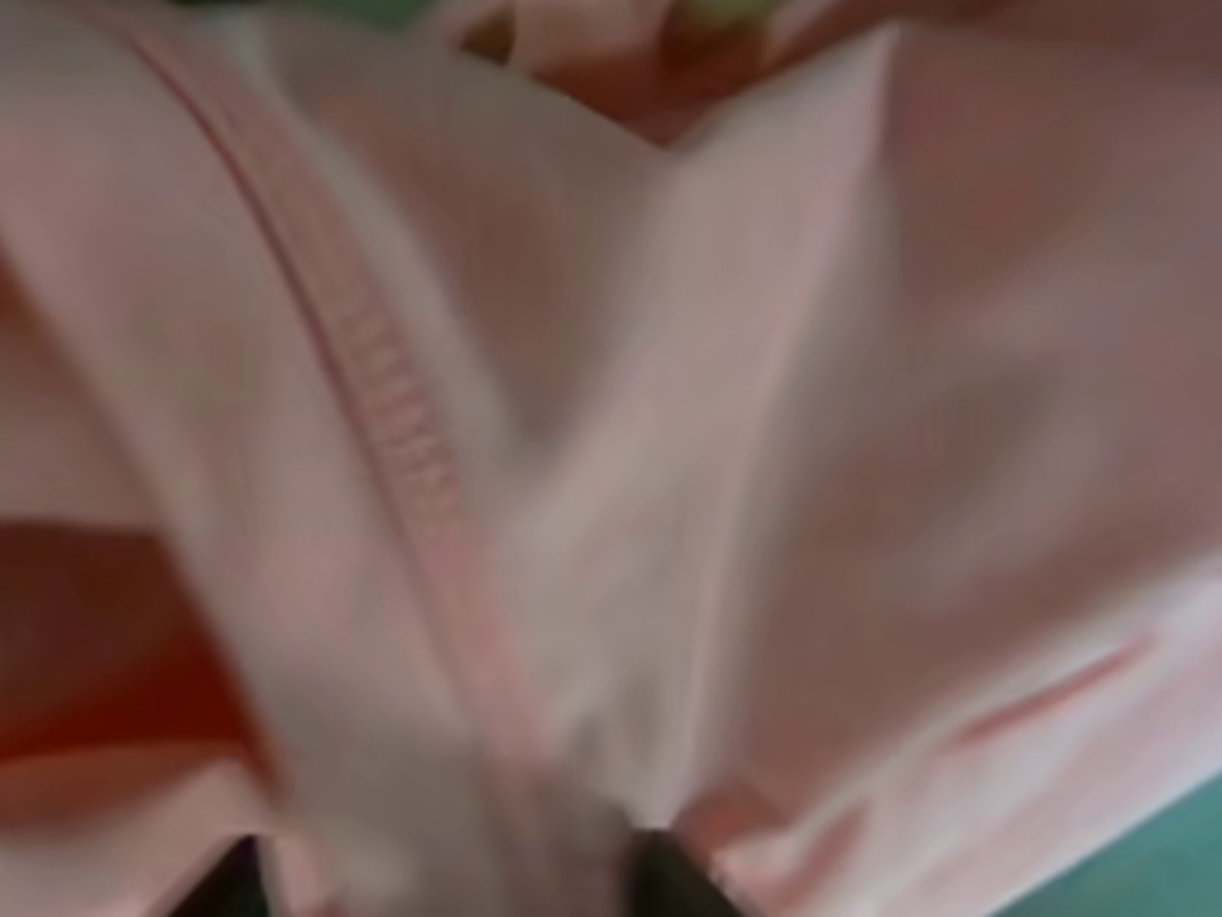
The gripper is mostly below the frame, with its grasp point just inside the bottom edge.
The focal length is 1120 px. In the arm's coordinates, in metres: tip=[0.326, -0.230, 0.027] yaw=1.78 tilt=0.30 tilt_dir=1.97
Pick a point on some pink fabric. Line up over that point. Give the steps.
Pink fabric: at (935, 334)
Spot straight below the gripper: (453, 892)
Offset right in the image ~ 0.068 m
Offset up in the image ~ 0.036 m
Image right, in the arm's axes = (cos(yaw), sin(yaw)) = (cos(1.78), sin(1.78)) = (-0.208, 0.978)
Image up, in the arm's axes = (-sin(yaw), cos(yaw)) = (-0.978, -0.208)
Move = offset right * image right + offset up * image up = 0.068 * (-0.208, 0.978) + 0.036 * (-0.978, -0.208) = (-0.049, 0.059) m
Goal = tip + move = (0.326, -0.230) + (-0.049, 0.059) = (0.277, -0.171) m
Distance to move = sqrt((-0.049)**2 + 0.059**2) = 0.077 m
Already lined up (within 0.02 m)? 0.077 >= 0.02, so no
